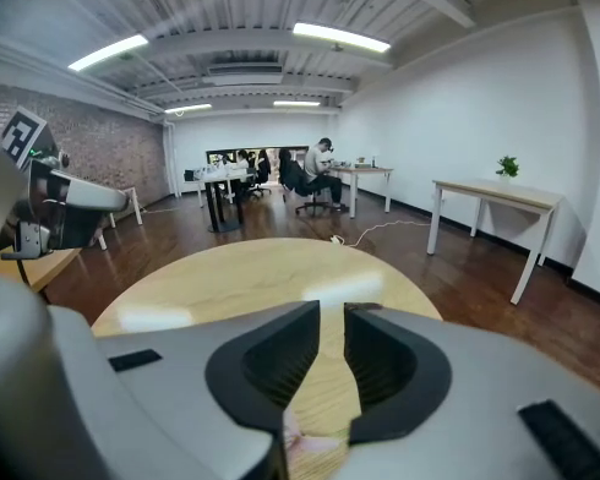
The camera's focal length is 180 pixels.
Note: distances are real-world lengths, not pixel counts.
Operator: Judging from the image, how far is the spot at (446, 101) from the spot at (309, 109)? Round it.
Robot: Approximately 3.8 m.
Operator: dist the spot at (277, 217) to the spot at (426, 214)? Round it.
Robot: Close to 2.3 m.
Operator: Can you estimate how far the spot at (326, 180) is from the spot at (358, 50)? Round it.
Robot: Roughly 2.2 m in a straight line.
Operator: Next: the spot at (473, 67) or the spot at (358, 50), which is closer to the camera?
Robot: The spot at (473, 67) is closer to the camera.
